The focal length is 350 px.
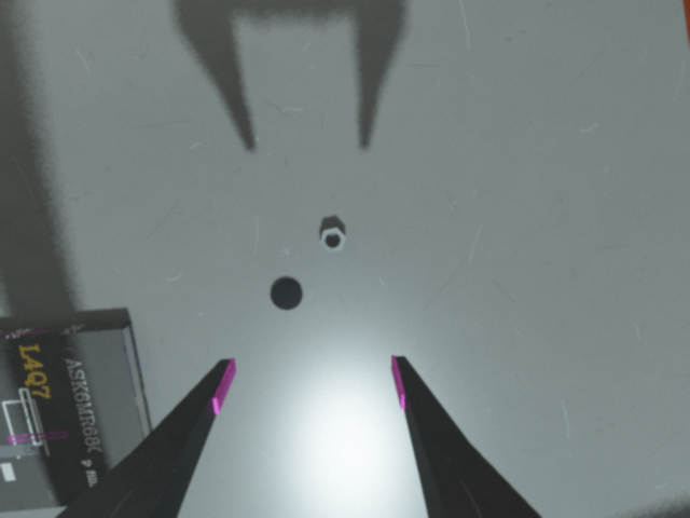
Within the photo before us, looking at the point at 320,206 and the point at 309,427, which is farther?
the point at 309,427

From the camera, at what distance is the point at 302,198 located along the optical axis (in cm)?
24.2

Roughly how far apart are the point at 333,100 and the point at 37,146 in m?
0.197

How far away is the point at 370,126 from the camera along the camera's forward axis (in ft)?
0.771

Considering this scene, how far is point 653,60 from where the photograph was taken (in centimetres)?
23.4

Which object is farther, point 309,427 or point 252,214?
point 309,427

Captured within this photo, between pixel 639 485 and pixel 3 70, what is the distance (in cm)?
56.6

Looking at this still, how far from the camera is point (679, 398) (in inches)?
11.17

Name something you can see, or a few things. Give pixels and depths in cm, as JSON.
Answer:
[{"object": "coin", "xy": [286, 294], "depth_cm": 25.2}, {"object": "nut", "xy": [335, 247], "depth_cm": 24.1}, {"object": "book", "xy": [67, 410], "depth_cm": 25.1}]

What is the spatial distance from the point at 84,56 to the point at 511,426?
1.321 ft

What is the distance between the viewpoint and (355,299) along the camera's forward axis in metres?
0.257

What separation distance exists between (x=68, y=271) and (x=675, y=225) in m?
0.437

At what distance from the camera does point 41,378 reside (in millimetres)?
246

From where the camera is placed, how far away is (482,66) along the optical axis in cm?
23.1

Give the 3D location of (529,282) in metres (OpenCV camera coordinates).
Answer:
(0.138, 0.017, 0.260)

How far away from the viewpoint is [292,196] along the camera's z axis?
242mm

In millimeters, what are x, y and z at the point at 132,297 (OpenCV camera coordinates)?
(-153, 27, 250)
